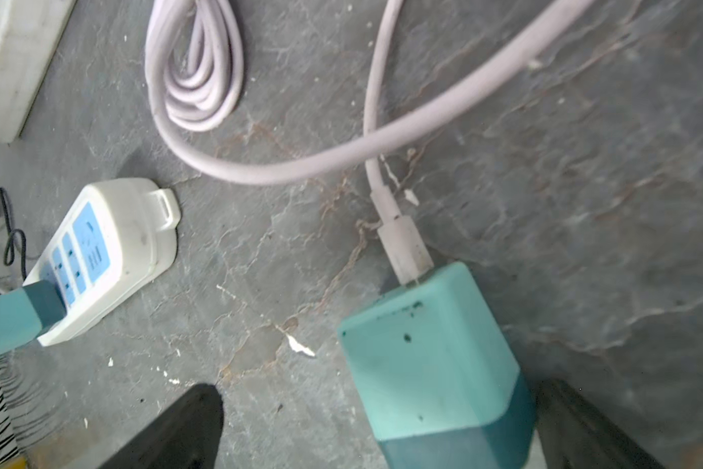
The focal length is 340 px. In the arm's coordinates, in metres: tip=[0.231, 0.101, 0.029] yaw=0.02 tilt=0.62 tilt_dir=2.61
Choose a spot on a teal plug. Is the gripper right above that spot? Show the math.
Teal plug: at (448, 403)
Spot straight below the gripper: (381, 398)
Gap right in the image ≈ 0.019 m
Gap up in the image ≈ 0.007 m
Image right, in the arm's axes = (cos(yaw), sin(yaw)) = (cos(0.02), sin(0.02)) = (1.000, 0.020)
Image up, in the arm's axes = (-sin(yaw), cos(yaw)) = (-0.020, 1.000)
Move = gap right × image right + gap up × image up = 0.019 × (1.000, 0.020) + 0.007 × (-0.020, 1.000) = (0.019, 0.007) m
Target = tip + move = (0.231, 0.101) + (0.019, 0.007) = (0.250, 0.108) m
Distance to move = √(0.019² + 0.007²) = 0.02025 m
Lined up (within 0.02 m)? 0.02025 ≥ 0.02, so no
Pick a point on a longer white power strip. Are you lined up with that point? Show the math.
Longer white power strip: at (111, 249)
Spot straight below the gripper: (381, 398)
Gap right in the image ≈ -0.155 m
Gap up in the image ≈ 0.017 m
Image right, in the arm's axes = (cos(yaw), sin(yaw)) = (cos(0.02), sin(0.02)) = (1.000, 0.020)
Image up, in the arm's axes = (-sin(yaw), cos(yaw)) = (-0.020, 1.000)
Move = gap right × image right + gap up × image up = -0.155 × (1.000, 0.020) + 0.017 × (-0.020, 1.000) = (-0.155, 0.014) m
Target = tip + move = (0.231, 0.101) + (-0.155, 0.014) = (0.076, 0.115) m
Distance to move = √((-0.155)² + 0.014²) = 0.156 m
Lined up (within 0.02 m)? 0.156 ≥ 0.02, so no
